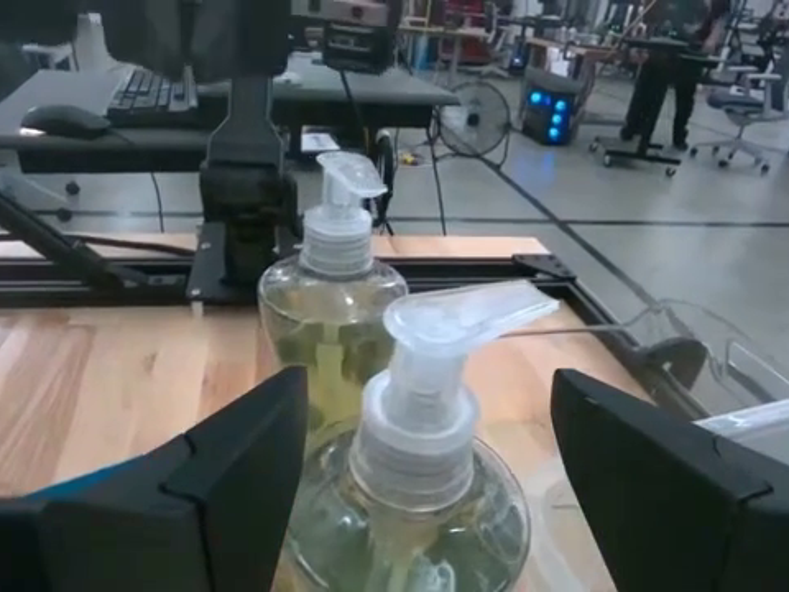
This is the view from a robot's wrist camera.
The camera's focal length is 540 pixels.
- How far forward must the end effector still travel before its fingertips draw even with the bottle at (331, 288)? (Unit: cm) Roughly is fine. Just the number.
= 10
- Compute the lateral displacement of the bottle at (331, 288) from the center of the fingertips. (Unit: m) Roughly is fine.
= left by 0.03
